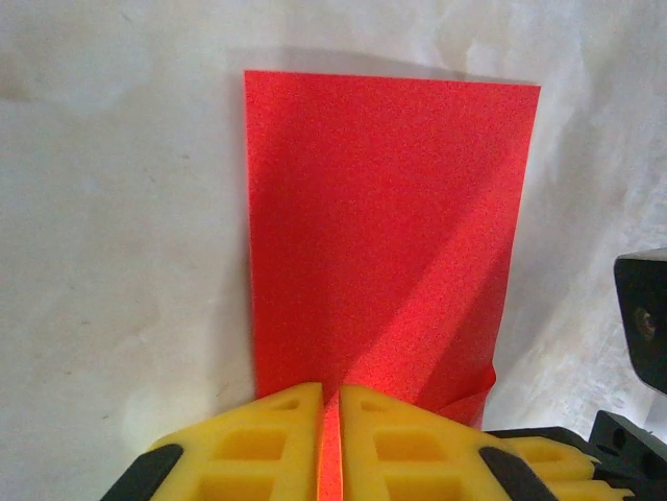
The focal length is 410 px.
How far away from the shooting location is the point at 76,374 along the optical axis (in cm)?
5.9

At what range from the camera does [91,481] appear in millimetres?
65

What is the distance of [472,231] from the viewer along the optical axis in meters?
0.12

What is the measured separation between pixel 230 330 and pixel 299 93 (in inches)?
1.70

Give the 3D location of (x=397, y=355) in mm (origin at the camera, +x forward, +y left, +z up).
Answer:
(110, -19, -27)

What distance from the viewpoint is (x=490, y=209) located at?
0.12 m

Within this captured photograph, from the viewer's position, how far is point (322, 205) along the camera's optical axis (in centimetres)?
7.9

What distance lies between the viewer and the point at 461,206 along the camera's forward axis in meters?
0.11

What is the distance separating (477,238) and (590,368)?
19.1cm

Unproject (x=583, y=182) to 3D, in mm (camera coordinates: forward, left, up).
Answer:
(160, -101, 28)

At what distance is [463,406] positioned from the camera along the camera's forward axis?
0.466 feet

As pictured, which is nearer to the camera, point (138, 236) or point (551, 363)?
point (138, 236)

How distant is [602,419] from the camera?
14.9 centimetres

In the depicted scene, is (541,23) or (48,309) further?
(541,23)

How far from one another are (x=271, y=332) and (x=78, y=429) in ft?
0.11

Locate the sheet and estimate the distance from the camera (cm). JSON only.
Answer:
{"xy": [386, 209], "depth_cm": 9.1}

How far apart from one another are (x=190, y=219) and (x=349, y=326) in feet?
0.15
